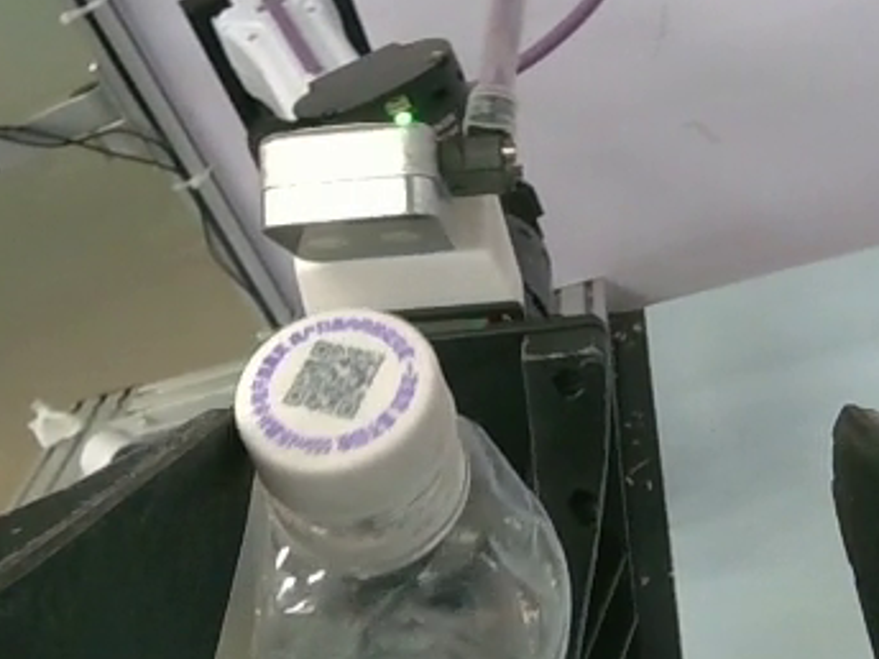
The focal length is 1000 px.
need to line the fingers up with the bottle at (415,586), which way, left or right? left
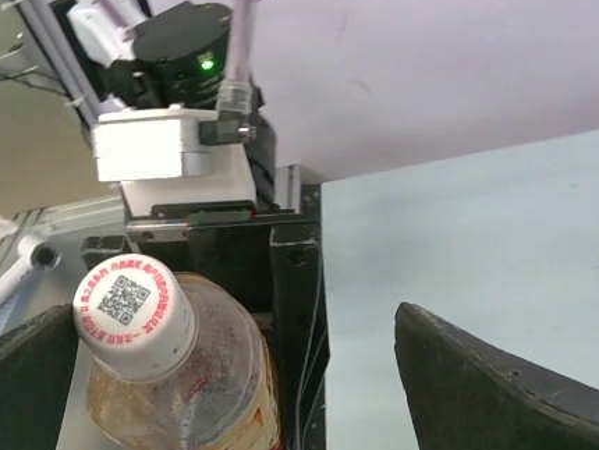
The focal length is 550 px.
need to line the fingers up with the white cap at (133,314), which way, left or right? left
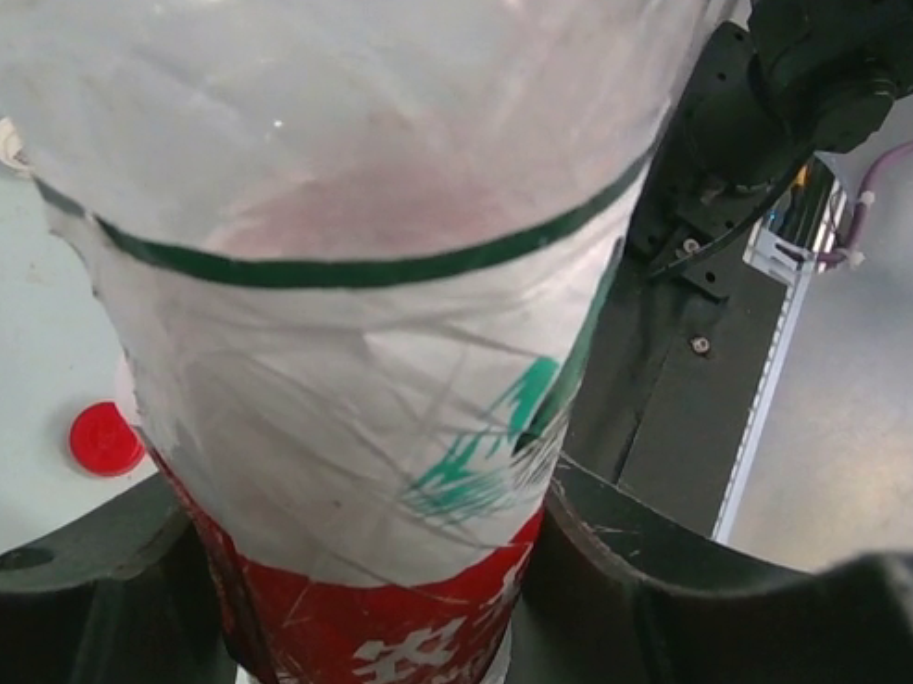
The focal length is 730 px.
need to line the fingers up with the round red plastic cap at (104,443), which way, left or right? left
